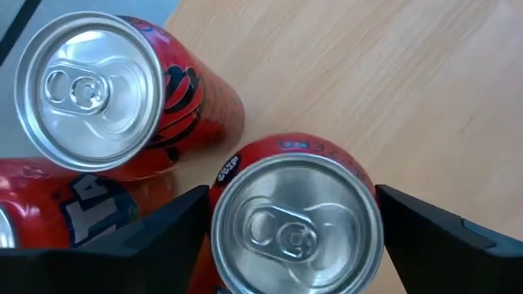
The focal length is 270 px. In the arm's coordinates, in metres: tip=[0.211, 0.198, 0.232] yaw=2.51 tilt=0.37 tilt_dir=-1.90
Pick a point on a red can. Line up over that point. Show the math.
Red can: pixel (294, 216)
Where the gripper would land: (288, 195)
Error right in the image: about 0.002 m
Error up in the image: about -0.003 m
Image right, in the arm's axes = (cos(yaw), sin(yaw)) = (cos(2.51), sin(2.51)) = (-0.807, 0.590)
Image up, in the arm's axes = (-sin(yaw), cos(yaw)) = (-0.590, -0.807)
Move = error right * image right + error up * image up = 0.002 * (-0.807, 0.590) + (-0.003) * (-0.590, -0.807) = (0.000, 0.004) m
New position = tip + move = (0.211, 0.198) + (0.000, 0.004) = (0.211, 0.202) m
Length of the move = sqrt(0.000^2 + 0.004^2) = 0.004 m
Lined up before the move (within 0.02 m)? 0.004 < 0.02, so yes
